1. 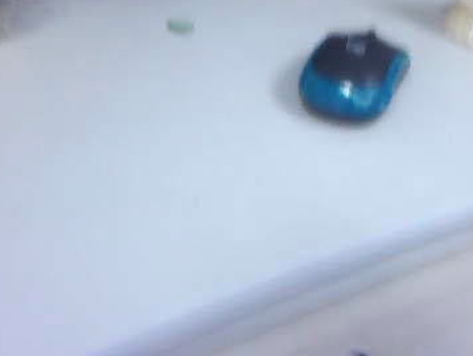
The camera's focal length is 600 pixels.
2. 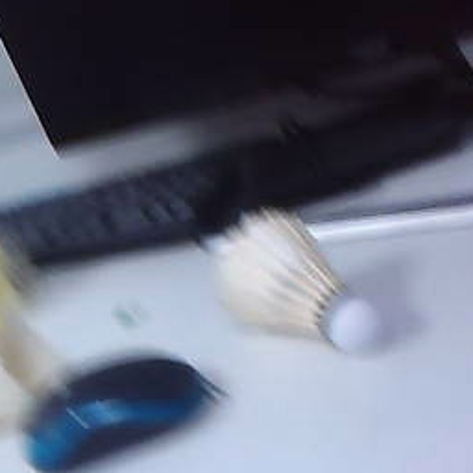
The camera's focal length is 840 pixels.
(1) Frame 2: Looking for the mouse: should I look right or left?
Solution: Left
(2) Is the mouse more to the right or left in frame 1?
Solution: Right
